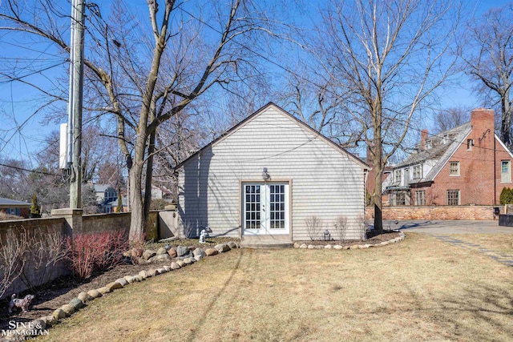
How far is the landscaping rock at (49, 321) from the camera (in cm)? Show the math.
Endpoints: (40, 318), (57, 322)
True size: about 24.4 cm
Apparent size = sqrt((57 - 40)^2 + (322 - 318)^2) = 17 px
Focal length: about 360 px
Distance = focal length * true size / apparent size = 360 * 24.4 / 17 = 516.7 cm
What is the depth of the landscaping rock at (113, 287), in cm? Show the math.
Endpoints: (107, 291), (122, 286)
True size: about 31.6 cm
Apparent size = sqrt((122 - 107)^2 + (291 - 286)^2) = 16 px
Distance = focal length * true size / apparent size = 360 * 31.6 / 16 = 711.0 cm
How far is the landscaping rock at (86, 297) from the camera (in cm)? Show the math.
Endpoints: (79, 293), (89, 300)
True size: about 21.8 cm
Apparent size = sqrt((89 - 79)^2 + (300 - 293)^2) = 12 px
Distance = focal length * true size / apparent size = 360 * 21.8 / 12 = 654.0 cm
